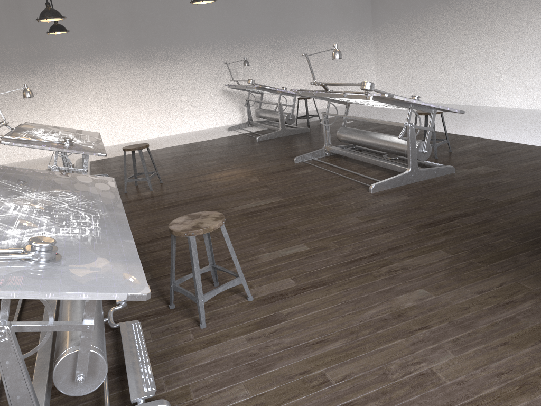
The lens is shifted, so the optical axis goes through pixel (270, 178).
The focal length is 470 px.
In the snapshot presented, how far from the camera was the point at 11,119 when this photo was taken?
8.76m

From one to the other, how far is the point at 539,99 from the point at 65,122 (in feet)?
27.7

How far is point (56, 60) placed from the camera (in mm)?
8846

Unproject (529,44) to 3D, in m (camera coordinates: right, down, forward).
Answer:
(4.09, -2.12, 7.38)

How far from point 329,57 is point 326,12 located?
1.00 metres

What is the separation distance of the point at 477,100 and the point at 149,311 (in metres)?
7.73

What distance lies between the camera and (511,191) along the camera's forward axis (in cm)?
396

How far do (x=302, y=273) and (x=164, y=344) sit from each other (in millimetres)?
967

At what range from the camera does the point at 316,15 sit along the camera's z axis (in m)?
10.6

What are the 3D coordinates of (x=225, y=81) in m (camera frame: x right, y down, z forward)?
(-0.98, -2.09, 10.11)

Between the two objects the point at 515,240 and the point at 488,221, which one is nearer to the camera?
the point at 515,240

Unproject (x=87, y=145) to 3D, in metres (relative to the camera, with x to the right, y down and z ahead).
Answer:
(-1.94, -0.35, 4.95)

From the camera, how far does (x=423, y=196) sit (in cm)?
410

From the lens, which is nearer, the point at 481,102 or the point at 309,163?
the point at 309,163

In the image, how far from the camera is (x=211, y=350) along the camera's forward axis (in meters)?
2.29

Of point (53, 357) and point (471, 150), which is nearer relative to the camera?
point (53, 357)

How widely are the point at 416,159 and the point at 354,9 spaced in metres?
7.45

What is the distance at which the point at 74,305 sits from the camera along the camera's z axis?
6.99 ft

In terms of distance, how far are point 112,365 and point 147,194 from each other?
321 cm

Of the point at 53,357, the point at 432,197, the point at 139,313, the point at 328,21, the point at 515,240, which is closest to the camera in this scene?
the point at 53,357

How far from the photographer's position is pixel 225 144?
26.2 ft

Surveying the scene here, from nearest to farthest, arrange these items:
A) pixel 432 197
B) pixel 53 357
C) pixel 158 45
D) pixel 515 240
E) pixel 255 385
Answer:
pixel 255 385 < pixel 53 357 < pixel 515 240 < pixel 432 197 < pixel 158 45

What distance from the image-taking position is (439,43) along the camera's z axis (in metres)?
9.20
